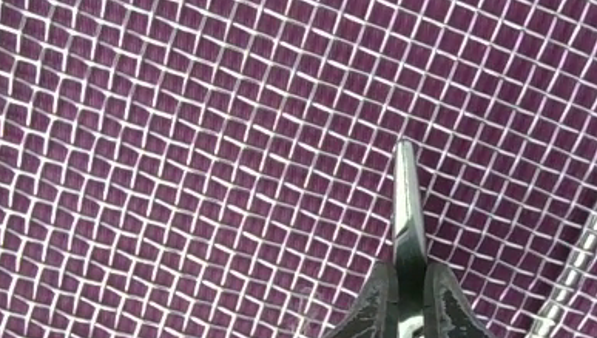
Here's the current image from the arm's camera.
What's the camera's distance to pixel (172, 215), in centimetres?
15.9 centimetres

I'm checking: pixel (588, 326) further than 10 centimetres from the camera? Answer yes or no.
yes

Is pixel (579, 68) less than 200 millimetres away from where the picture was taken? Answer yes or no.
yes

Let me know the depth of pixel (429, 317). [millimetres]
106 millimetres

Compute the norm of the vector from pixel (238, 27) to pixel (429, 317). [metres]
0.073 metres

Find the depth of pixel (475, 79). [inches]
5.4 inches

